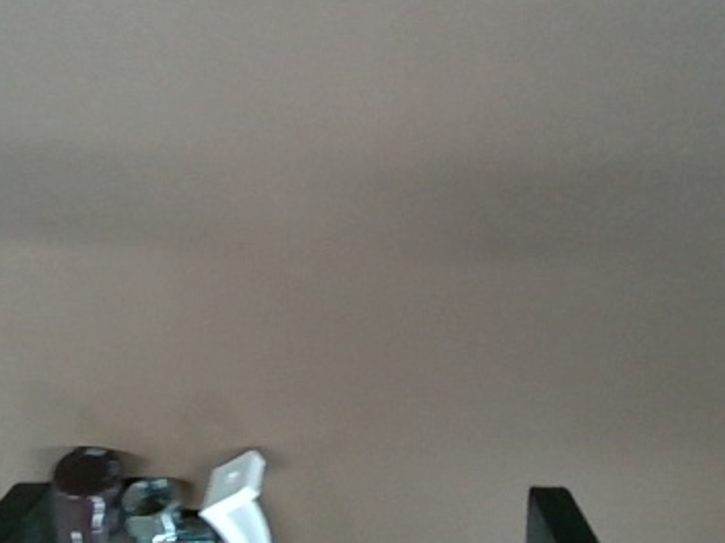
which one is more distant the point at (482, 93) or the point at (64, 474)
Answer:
The point at (64, 474)
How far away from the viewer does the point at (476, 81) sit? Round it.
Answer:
Around 28 cm
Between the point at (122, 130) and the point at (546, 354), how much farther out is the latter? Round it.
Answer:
Around 5 cm
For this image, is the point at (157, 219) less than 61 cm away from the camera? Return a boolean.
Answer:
True
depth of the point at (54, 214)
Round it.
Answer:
Around 30 cm
